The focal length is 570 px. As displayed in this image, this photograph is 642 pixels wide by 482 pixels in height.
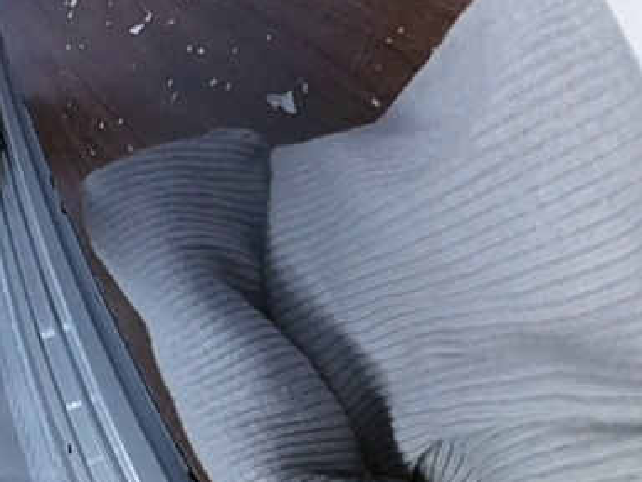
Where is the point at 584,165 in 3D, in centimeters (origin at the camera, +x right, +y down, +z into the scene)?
(3.2, -0.9, 6.4)

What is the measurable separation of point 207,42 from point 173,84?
2.1 cm

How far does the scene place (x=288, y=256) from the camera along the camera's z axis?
0.097 meters

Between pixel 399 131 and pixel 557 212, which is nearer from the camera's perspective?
pixel 557 212

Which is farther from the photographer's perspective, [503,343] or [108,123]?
[108,123]

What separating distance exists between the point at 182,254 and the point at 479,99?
5.3cm

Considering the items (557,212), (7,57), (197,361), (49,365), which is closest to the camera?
(557,212)

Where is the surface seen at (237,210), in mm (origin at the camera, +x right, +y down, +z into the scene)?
(-15, -5, 100)

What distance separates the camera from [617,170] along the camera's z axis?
61 mm

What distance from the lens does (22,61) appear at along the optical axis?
35.3 centimetres

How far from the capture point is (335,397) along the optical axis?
0.090 m

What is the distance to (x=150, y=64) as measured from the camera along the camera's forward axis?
0.187 meters

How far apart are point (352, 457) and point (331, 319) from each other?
0.022 m

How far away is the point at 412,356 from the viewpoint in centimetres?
8.4

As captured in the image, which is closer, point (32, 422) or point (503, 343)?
point (503, 343)

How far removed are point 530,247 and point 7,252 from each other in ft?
1.169

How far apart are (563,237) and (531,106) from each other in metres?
0.017

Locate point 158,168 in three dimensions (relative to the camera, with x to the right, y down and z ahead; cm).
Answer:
(-2.8, -1.3, 9.6)

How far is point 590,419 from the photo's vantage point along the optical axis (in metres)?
0.063

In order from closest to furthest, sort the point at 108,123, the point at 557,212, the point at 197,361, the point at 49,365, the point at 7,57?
the point at 557,212 → the point at 197,361 → the point at 108,123 → the point at 49,365 → the point at 7,57

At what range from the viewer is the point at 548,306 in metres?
0.069

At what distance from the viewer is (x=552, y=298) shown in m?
0.068
